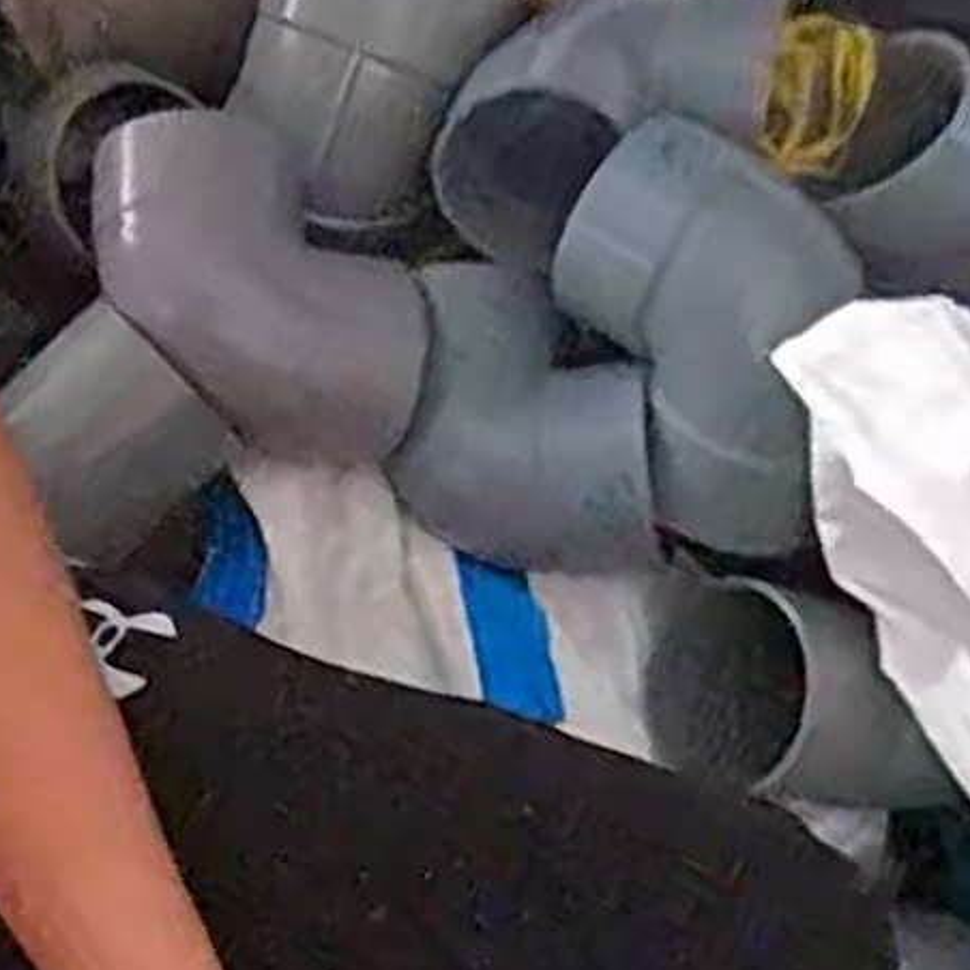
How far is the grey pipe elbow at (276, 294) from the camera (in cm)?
88.1
